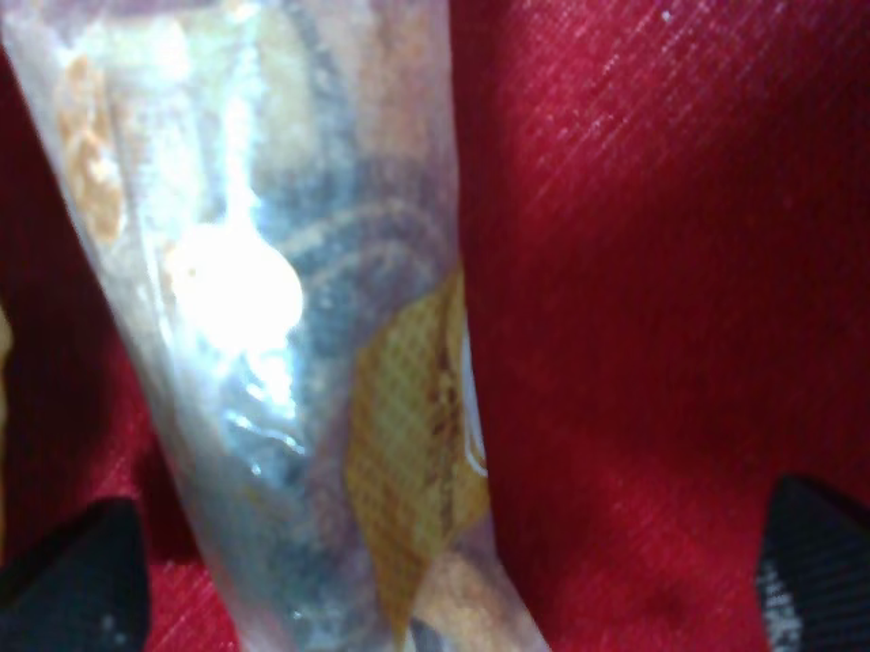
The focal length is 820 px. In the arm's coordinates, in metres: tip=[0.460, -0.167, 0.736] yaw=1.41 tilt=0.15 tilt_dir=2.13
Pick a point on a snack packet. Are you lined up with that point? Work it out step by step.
Snack packet: at (314, 340)
Spot straight below the gripper: (465, 530)
Gap right in the image: about -0.019 m
Gap up in the image: about 0.042 m
Image right, in the arm's axes = (cos(yaw), sin(yaw)) = (cos(1.41), sin(1.41)) = (0.160, 0.987)
Image up, in the arm's axes = (-sin(yaw), cos(yaw)) = (-0.987, 0.160)
Move = gap right * image right + gap up * image up = -0.019 * (0.160, 0.987) + 0.042 * (-0.987, 0.160) = (-0.044, -0.012) m
New position = tip + move = (0.460, -0.167) + (-0.044, -0.012) = (0.416, -0.179) m
Length of the move = sqrt((-0.044)^2 + (-0.012)^2) = 0.046 m
Lined up (within 0.02 m)? 0.046 >= 0.02, so no
